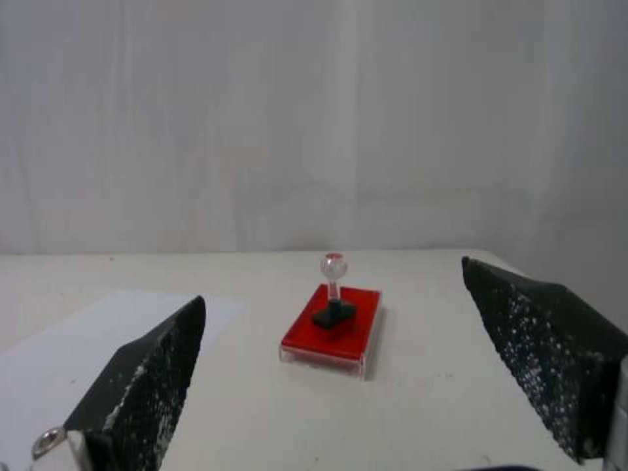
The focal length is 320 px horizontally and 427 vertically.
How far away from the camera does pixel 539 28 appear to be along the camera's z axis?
20.36 inches

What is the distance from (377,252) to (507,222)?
242 mm

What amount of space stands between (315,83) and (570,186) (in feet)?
1.531

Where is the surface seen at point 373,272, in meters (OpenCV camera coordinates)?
(0.100, 0.044, 0.539)

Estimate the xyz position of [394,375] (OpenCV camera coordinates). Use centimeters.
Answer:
(8.0, 10.3, 31.7)

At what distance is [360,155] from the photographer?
57.7 cm

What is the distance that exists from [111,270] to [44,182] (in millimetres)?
212

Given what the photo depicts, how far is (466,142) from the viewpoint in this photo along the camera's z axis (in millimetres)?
560

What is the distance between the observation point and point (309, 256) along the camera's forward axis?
0.608 meters

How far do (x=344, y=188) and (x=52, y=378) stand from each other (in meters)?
0.460

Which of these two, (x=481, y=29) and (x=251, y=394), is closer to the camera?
(x=251, y=394)

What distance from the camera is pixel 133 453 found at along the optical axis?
73 mm

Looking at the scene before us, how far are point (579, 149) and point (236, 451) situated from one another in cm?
63.9

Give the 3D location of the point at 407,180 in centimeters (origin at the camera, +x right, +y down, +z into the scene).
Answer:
(17.1, -7.9, 58.5)

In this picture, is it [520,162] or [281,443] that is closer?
[281,443]

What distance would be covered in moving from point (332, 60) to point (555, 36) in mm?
368

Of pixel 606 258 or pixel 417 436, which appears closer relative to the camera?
pixel 417 436

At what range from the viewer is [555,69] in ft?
1.723

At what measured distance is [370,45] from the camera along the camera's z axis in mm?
533

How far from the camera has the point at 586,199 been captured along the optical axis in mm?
549

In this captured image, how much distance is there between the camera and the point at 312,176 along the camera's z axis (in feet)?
1.949
